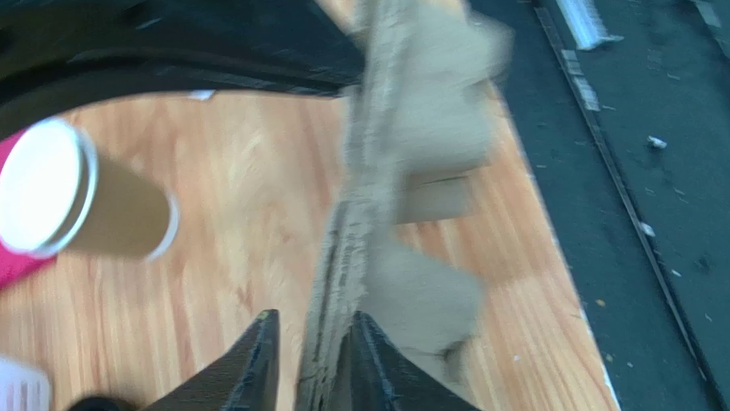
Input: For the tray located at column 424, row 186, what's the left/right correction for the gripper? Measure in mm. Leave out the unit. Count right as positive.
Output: +42
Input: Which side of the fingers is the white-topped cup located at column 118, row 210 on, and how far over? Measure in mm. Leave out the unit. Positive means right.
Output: -140
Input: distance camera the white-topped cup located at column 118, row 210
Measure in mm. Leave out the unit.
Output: 359
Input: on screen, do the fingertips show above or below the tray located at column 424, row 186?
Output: below
